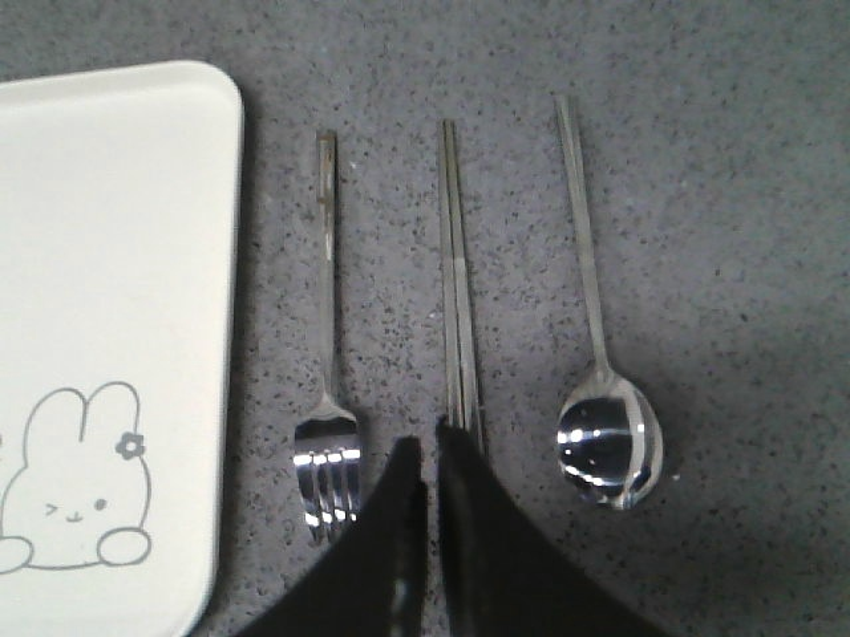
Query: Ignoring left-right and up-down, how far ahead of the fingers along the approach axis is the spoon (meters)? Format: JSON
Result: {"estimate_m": 0.109}
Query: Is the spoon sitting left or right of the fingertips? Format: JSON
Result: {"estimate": "right"}
